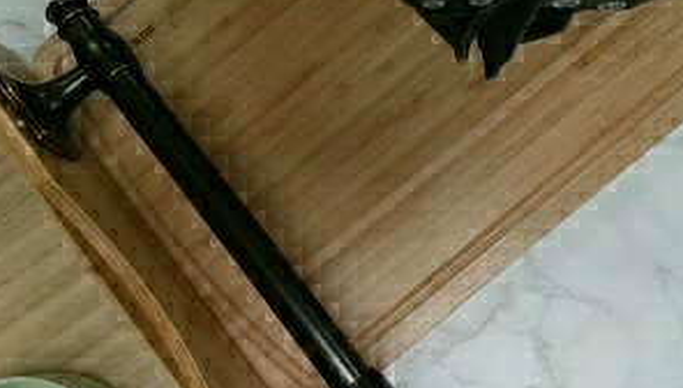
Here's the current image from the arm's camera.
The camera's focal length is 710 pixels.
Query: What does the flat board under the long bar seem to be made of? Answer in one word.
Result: Wood
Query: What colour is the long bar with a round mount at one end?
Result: Black or very dark
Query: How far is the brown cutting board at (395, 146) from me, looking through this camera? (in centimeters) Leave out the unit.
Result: 44.8
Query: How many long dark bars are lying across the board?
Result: There is one long dark bar.
